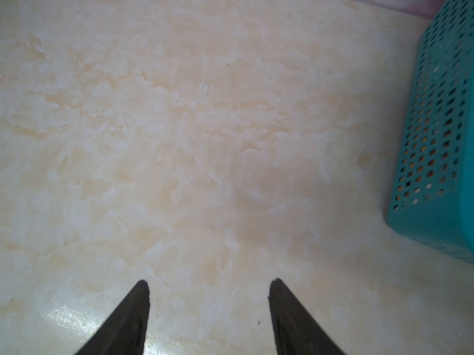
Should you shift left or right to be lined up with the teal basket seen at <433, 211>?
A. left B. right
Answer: B. right
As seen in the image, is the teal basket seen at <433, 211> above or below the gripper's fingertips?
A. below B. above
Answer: B. above
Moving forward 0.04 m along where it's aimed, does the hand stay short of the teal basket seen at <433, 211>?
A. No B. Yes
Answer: B. Yes
